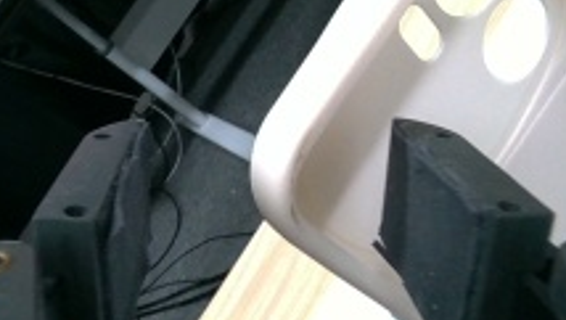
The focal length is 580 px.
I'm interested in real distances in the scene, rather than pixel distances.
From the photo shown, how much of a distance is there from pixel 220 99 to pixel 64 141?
46.9 centimetres

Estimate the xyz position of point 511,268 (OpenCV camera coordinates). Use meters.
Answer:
(0.029, 0.014, 0.075)

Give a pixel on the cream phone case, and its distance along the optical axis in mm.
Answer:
[519,99], 129 mm

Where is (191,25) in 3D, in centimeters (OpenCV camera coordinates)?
(-32.1, -47.1, 199.3)

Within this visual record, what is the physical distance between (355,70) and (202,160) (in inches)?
60.63

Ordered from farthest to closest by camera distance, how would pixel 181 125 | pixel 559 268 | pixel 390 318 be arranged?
pixel 181 125
pixel 390 318
pixel 559 268

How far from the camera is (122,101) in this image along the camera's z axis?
1.826 m

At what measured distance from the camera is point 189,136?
1727mm

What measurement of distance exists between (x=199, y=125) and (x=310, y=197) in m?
1.563

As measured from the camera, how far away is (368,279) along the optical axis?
100 mm

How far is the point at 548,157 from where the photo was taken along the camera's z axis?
139 mm

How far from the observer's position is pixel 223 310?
0.355 meters

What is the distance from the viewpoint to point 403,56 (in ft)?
0.359

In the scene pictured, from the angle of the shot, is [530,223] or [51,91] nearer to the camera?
[530,223]

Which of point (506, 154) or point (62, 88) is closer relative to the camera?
point (506, 154)

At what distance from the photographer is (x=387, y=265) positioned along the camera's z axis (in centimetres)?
10.3

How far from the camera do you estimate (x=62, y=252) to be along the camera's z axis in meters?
0.074
